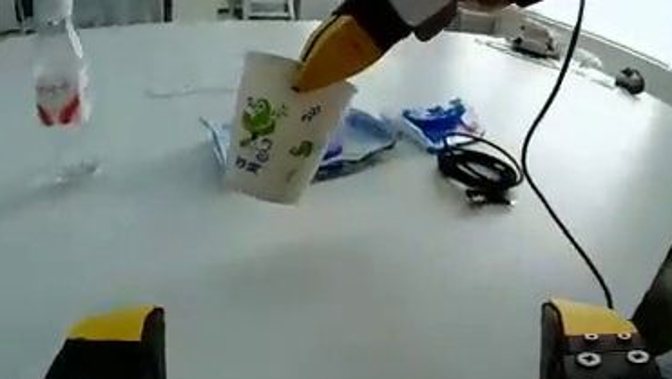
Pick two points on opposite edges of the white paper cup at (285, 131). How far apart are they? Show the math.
Actual span: about 5.9 cm
Opposite edges: (232, 116), (327, 144)
Span in pixels = sqrt((327 - 232)^2 + (144 - 116)^2) = 99 px
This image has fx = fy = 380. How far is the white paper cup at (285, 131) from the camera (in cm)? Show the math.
Distance = focal length * actual span / span in pixels = 380 * 5.9 / 99 = 22.6 cm
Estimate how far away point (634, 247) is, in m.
0.33
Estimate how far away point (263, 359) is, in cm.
19.2
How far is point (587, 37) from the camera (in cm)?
201.1
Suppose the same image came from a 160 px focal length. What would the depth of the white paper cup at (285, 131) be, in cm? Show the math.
Distance = focal length * actual span / span in pixels = 160 * 5.9 / 99 = 9.5 cm
